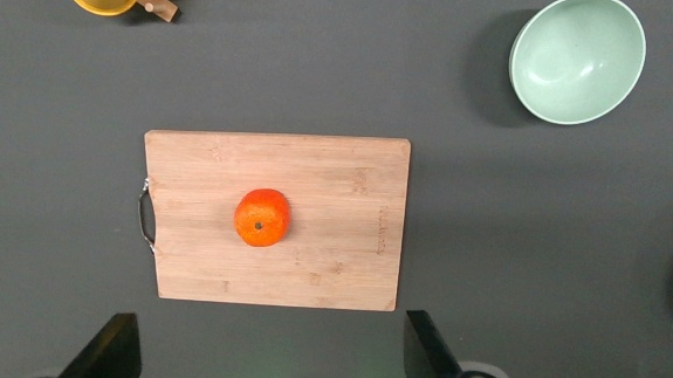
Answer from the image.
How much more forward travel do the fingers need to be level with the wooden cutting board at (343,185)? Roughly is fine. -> about 408 mm
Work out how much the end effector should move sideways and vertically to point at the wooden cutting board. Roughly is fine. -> right: 62 mm, up: 7 mm
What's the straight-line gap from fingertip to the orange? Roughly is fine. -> about 369 mm
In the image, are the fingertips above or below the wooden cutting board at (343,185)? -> below
